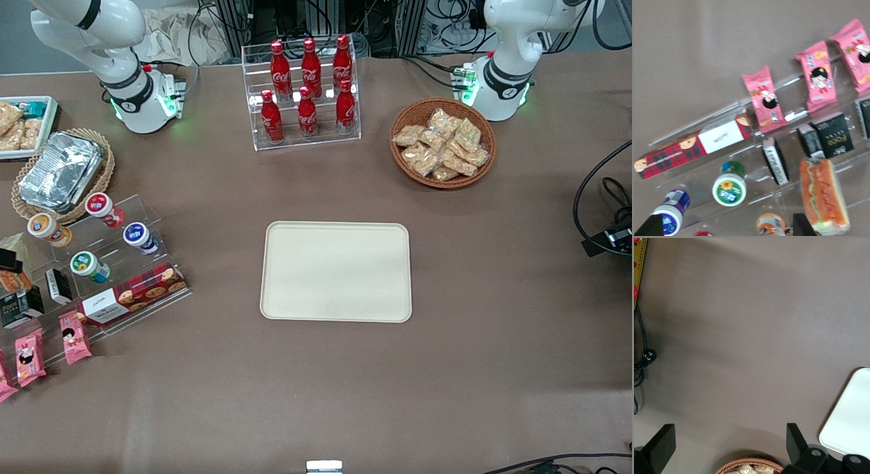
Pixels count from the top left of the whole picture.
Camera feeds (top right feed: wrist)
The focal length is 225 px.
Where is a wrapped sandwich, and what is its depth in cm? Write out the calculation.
Position in the image: (823, 197)
Endpoints: (814, 162), (831, 234)
Size in the image = sqrt((831 - 814)^2 + (234 - 162)^2) = 74 px
Physical size: about 11.1 cm
Depth = focal length * physical size / size in the image = 225 * 11.1 / 74 = 33.8 cm
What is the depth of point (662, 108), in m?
0.516
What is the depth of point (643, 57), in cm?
49.1
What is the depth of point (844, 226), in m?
0.282
